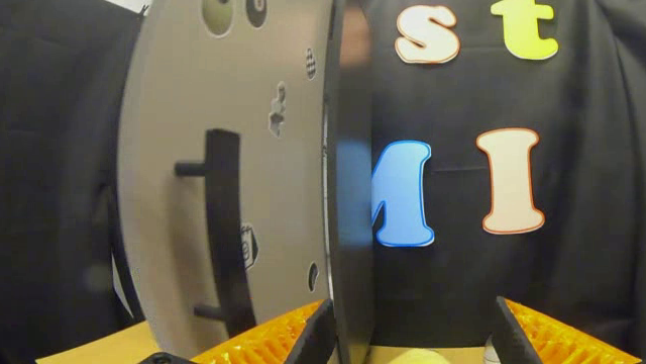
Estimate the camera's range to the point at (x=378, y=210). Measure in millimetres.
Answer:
807 millimetres
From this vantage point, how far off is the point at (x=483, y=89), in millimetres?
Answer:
724 millimetres
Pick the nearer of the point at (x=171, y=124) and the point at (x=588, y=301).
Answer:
the point at (x=171, y=124)
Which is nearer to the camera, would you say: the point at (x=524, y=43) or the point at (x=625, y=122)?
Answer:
the point at (x=625, y=122)
